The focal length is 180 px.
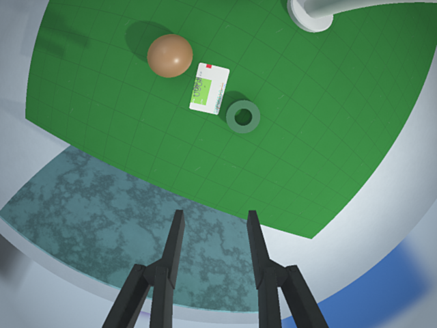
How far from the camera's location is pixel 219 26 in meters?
0.249

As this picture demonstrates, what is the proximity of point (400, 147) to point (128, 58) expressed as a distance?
1.953 m

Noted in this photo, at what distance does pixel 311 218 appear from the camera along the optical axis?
48.7 centimetres

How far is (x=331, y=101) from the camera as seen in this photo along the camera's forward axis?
317mm

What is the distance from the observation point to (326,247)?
1.673 meters

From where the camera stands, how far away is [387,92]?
297mm

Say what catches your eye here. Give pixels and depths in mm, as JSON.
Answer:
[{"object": "card", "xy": [209, 88], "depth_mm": 304}, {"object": "ball", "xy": [169, 55], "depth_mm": 214}]

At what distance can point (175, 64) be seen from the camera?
225 millimetres

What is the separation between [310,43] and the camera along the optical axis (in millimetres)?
260

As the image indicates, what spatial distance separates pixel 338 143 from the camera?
1.202 ft

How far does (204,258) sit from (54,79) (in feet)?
2.241

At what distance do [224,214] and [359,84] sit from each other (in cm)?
73.7

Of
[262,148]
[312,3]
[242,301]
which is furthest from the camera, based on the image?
[242,301]

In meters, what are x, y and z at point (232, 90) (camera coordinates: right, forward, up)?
(0.026, 0.307, 0.132)

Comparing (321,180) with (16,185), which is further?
(16,185)

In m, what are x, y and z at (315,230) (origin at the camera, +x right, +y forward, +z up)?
(0.320, 0.522, -0.221)

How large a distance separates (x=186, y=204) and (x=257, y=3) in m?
0.729
